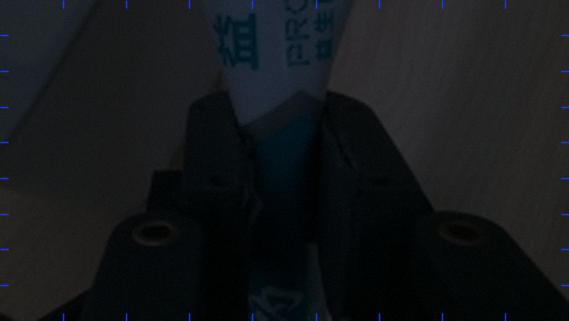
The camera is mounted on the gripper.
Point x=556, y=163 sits 0.241 m from the camera.
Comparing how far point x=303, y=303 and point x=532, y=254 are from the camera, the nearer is point x=303, y=303.
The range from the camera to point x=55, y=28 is 0.248 m.
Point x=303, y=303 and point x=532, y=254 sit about 0.160 m from each other.
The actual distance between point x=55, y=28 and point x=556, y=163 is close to 0.215 m.
